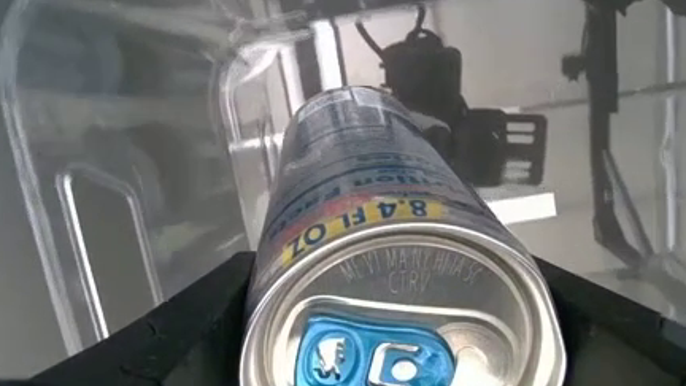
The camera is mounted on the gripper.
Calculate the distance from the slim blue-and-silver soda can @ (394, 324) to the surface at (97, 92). 19.6 cm.
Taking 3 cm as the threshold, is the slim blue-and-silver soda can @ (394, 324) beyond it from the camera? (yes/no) Yes.
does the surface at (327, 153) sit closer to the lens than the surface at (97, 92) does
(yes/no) Yes.
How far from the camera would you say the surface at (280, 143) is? 21.4 cm.
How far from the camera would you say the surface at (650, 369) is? 6.5 cm.
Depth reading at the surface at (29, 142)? 23.5 cm.
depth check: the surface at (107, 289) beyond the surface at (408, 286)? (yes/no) Yes.
